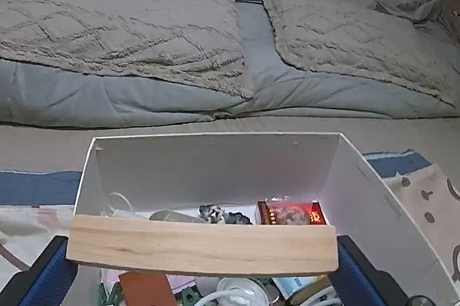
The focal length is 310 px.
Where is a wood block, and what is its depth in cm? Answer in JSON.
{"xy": [202, 243], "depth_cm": 10.0}
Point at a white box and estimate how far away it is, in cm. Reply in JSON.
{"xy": [368, 180], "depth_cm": 31.7}
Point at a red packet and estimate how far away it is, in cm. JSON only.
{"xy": [295, 213], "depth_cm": 34.8}
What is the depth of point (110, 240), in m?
0.10
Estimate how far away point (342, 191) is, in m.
0.37
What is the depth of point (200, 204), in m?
0.39
